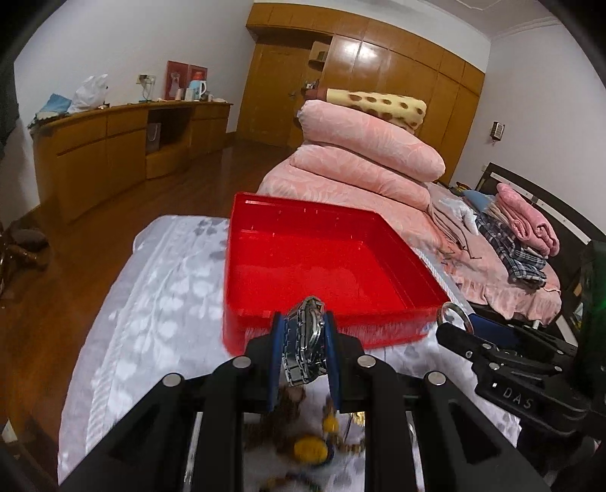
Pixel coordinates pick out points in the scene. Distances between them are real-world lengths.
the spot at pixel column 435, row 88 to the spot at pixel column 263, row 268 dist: 358.4 cm
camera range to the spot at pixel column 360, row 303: 29.7 cm
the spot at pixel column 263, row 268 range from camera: 30.8 cm
